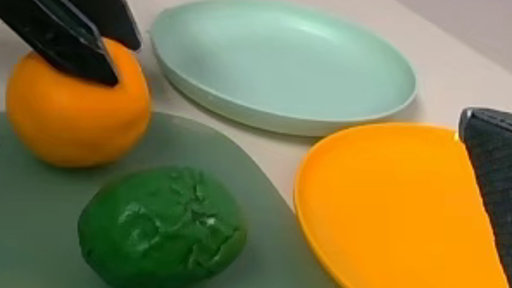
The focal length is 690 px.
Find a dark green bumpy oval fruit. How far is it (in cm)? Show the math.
Location: (159, 230)
Edges: (85, 257), (235, 201)
Span in the image = sqrt((235 - 85)^2 + (257 - 201)^2) = 160 px
Actual span: about 6.5 cm
Depth = focal length * actual span / span in the image = 690 * 6.5 / 160 = 28.0 cm
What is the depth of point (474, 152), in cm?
9.9
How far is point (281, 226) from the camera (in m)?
0.35
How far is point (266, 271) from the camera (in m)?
0.32
